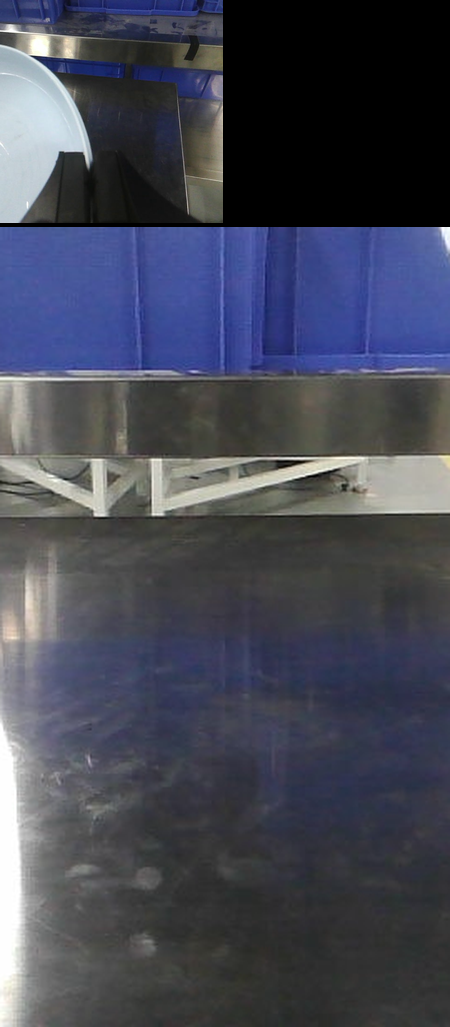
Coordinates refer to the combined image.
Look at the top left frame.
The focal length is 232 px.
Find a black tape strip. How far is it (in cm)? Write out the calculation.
Pixel: (191, 47)
Opposite edges: (189, 60), (195, 36)
Size in pixels = √((195 − 189)² + (60 − 36)²) = 25 px
True size ≈ 5.6 cm
Distance from the camera = focal length × true size ÷ size in pixels = 232 × 5.6 ÷ 25 = 52.0 cm
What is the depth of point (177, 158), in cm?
40.0
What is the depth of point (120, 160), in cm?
10.2
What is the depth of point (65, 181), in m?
0.091
